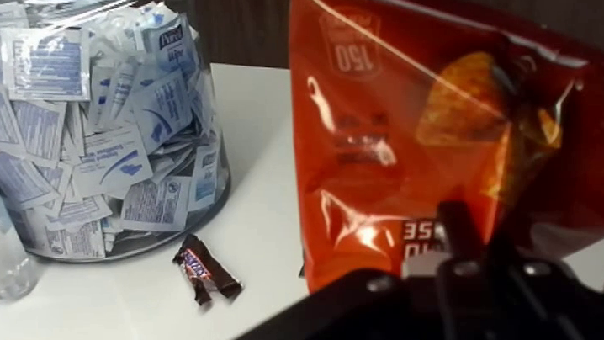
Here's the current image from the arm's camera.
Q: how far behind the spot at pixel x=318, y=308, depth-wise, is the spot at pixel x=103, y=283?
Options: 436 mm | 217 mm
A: 436 mm
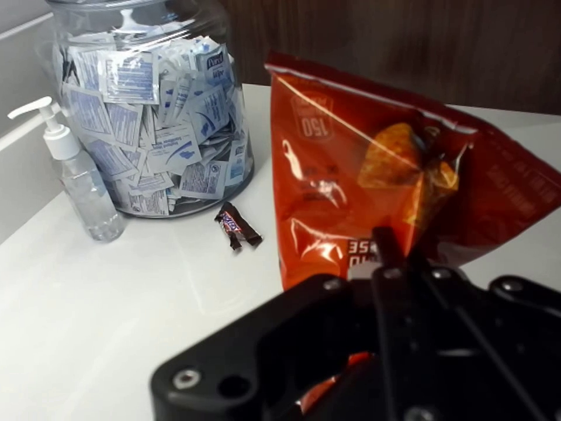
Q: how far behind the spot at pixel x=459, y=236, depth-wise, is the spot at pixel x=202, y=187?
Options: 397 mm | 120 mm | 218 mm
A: 397 mm
